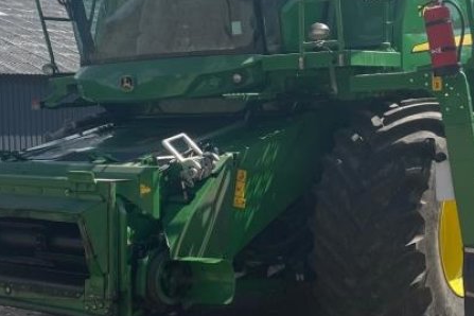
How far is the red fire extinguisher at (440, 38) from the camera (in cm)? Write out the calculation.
Edges: (435, 3), (447, 73)
True size: about 37.3 cm
Apparent size = sqrt((447 - 435)^2 + (73 - 3)^2) = 71 px
Focal length: about 880 px
Depth = focal length * true size / apparent size = 880 * 37.3 / 71 = 462.3 cm
